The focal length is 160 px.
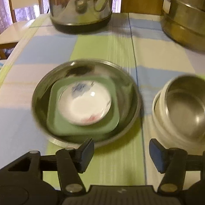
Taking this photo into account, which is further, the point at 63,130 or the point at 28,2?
the point at 28,2

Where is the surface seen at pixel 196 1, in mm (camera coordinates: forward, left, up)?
(320, -244, 278)

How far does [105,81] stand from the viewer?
350mm

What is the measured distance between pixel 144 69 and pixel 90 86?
14.9 centimetres

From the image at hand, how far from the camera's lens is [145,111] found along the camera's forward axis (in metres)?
0.32

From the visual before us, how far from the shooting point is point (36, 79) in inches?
14.79

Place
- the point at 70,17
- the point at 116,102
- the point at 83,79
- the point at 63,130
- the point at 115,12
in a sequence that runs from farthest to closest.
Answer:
the point at 115,12 > the point at 70,17 > the point at 83,79 > the point at 116,102 > the point at 63,130

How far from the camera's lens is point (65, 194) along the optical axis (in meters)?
0.06

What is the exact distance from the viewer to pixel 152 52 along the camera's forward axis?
1.413 ft

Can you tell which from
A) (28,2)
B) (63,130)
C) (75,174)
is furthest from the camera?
(28,2)

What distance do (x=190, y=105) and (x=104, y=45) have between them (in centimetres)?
30.1

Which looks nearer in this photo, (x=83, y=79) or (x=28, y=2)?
(x=83, y=79)

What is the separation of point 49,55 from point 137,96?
27.8 cm

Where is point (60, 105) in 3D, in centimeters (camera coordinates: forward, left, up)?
(30.9, 8.1, -0.6)

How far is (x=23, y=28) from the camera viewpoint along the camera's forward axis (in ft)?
4.05

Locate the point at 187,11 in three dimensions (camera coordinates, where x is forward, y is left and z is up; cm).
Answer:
(35.8, -23.1, 25.9)

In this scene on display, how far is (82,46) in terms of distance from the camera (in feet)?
1.49

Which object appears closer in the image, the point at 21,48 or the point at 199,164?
the point at 199,164

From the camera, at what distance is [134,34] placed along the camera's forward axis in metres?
0.49

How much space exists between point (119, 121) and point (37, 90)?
17.6 centimetres

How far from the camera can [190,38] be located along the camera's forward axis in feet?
1.34

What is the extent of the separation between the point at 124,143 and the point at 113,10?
1.841 feet

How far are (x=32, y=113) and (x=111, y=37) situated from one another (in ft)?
1.12
